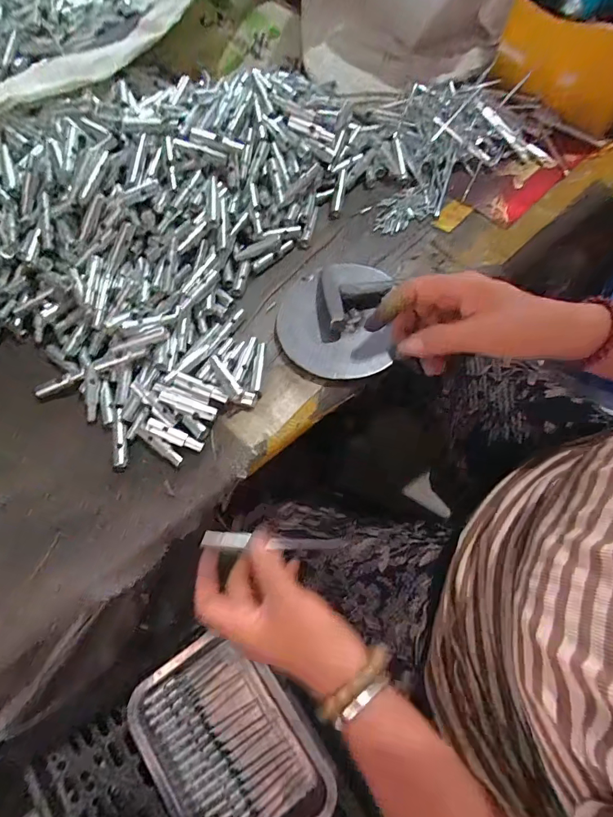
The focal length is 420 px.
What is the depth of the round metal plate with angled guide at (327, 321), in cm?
39.1
